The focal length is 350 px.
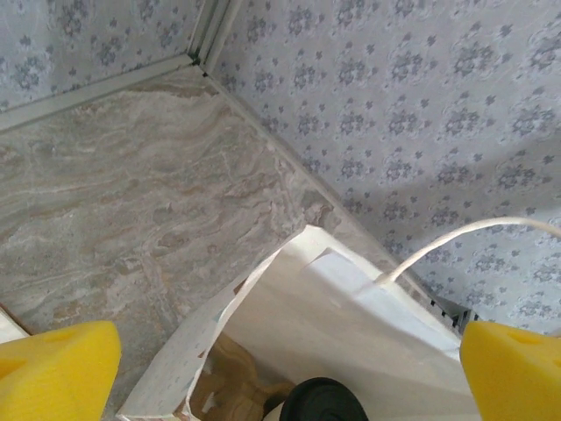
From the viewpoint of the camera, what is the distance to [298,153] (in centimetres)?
69.4

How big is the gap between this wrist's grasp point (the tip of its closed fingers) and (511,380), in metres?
0.051

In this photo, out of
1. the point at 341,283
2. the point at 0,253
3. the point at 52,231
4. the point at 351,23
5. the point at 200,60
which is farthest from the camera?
the point at 200,60

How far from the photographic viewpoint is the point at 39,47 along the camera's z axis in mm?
400

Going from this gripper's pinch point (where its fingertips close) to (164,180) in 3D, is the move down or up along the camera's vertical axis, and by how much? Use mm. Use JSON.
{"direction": "up", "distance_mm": 77}

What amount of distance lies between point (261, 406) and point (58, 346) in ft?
1.084

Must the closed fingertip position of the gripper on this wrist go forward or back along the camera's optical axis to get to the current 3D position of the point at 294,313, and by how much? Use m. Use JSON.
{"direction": "forward", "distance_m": 0.187}

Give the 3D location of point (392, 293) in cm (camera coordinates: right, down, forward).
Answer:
(6.7, 5.1, 21.3)

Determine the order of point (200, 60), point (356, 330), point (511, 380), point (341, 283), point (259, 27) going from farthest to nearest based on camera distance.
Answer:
point (200, 60), point (259, 27), point (356, 330), point (341, 283), point (511, 380)

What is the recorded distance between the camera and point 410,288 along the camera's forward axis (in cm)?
62.0

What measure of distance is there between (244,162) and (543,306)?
0.573 meters

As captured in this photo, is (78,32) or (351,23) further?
(351,23)

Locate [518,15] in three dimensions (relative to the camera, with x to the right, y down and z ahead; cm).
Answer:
(28.2, -23.6, 41.0)

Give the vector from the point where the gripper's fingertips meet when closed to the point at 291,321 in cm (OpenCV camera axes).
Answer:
(0.4, 5.9, 20.0)

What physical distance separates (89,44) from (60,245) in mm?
272

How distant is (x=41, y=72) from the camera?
1.399ft

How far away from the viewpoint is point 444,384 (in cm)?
25.6

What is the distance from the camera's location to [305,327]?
11.37 inches

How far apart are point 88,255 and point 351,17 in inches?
18.88

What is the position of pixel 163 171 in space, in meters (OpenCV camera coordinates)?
(-0.170, -0.055, 0.480)

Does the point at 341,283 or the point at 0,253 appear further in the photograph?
the point at 0,253

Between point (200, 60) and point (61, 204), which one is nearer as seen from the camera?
point (61, 204)

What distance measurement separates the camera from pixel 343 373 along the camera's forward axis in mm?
319

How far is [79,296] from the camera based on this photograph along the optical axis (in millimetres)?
359

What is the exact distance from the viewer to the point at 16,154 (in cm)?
39.5

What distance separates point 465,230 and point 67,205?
409 millimetres

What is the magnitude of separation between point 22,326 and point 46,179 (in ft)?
0.563
